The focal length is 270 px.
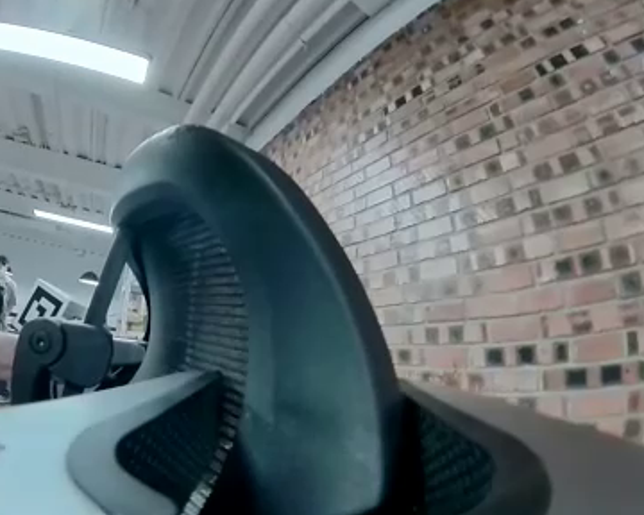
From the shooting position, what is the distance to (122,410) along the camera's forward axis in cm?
5.0

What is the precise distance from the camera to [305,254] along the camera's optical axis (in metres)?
0.068

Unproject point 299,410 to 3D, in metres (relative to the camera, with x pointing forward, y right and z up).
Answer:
(0.068, -0.006, -0.042)

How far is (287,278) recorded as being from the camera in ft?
0.231

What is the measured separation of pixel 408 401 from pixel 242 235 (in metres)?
0.066

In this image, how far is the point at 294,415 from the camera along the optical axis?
0.069 metres

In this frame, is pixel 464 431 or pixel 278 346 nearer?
pixel 464 431

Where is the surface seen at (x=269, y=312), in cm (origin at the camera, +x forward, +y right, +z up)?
(7.3, -1.4, -1.5)

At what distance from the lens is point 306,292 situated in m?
0.068

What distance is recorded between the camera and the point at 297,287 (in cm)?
6.9

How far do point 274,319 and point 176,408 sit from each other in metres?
0.035

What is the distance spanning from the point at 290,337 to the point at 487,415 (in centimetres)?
5.3

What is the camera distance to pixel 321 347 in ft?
0.218

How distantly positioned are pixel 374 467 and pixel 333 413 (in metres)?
0.017

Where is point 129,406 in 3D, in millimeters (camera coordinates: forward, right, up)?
(52, -46, -37)

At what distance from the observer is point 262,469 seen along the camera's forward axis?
71 millimetres

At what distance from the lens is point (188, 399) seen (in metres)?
0.064
